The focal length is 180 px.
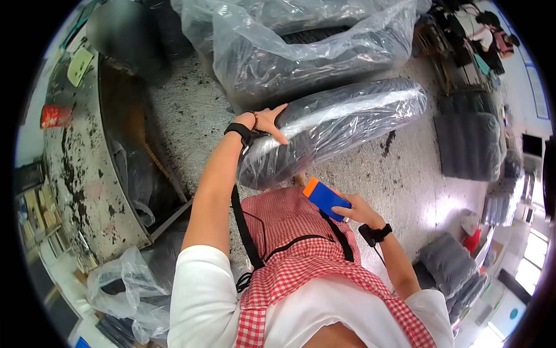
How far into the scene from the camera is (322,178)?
1391 mm

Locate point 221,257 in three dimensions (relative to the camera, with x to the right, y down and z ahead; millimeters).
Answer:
(-80, 95, 194)

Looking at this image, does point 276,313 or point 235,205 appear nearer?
point 276,313

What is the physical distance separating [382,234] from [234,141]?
41.1 cm

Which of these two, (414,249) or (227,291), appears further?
(414,249)

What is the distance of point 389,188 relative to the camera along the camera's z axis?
152.6 centimetres

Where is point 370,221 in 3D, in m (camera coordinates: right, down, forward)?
(0.211, 0.103, 0.403)

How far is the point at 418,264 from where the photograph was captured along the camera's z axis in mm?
1850

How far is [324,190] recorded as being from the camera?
0.474 m

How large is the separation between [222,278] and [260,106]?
469 millimetres

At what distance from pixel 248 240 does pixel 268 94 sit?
1.420 ft

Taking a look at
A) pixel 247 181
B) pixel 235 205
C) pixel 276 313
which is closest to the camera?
pixel 276 313

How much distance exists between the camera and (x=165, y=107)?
109.7cm

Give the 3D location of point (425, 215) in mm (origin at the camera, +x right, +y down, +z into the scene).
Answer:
(1817, 462, 1763)

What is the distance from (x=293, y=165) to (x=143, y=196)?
868 mm

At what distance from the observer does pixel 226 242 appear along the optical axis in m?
0.236

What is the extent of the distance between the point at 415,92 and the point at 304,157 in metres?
0.491

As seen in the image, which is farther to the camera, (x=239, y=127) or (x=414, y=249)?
(x=414, y=249)

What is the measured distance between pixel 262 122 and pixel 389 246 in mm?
436

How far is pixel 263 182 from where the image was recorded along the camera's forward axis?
0.496 m

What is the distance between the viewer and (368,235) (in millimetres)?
434

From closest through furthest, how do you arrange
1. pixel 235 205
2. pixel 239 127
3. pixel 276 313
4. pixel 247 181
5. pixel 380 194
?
pixel 276 313, pixel 239 127, pixel 247 181, pixel 235 205, pixel 380 194

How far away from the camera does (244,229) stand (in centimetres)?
53.5
